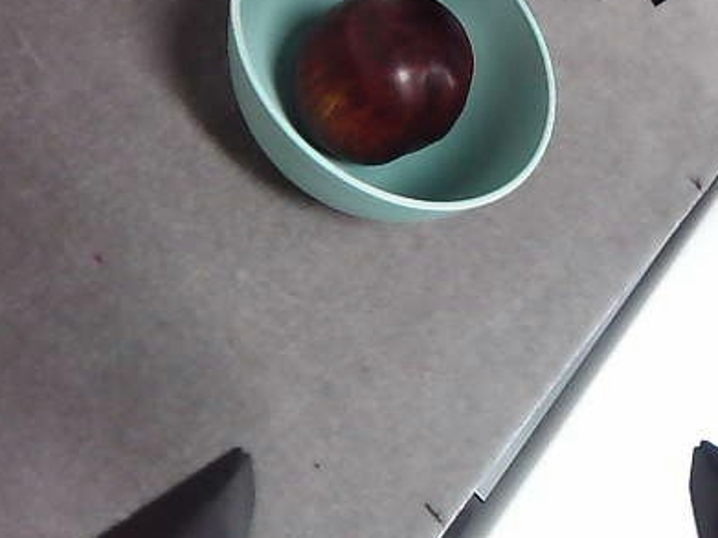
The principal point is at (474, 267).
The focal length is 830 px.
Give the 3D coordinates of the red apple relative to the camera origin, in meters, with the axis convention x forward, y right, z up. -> 0.277, -0.030, 0.068
